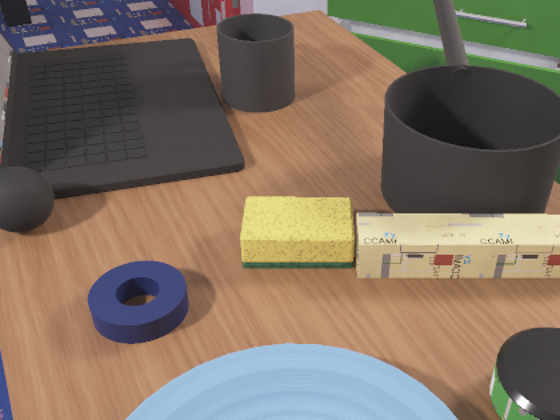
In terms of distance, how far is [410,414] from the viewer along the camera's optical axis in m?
0.416

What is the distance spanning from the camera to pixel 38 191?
585 mm

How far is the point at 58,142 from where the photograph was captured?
711mm

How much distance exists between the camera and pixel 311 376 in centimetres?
44.7

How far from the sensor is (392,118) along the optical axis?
1.885 ft

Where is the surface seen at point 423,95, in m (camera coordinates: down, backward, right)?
(-0.117, -0.668, 0.147)

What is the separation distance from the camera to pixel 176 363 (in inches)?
18.95

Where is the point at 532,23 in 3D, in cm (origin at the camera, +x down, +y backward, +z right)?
(-40.5, -139.5, 54.8)

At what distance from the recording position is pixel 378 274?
1.779 feet

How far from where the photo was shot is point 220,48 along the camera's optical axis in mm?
764

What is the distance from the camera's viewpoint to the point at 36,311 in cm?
53.0

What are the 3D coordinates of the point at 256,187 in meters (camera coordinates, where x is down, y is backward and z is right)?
(-0.022, -0.659, -0.021)
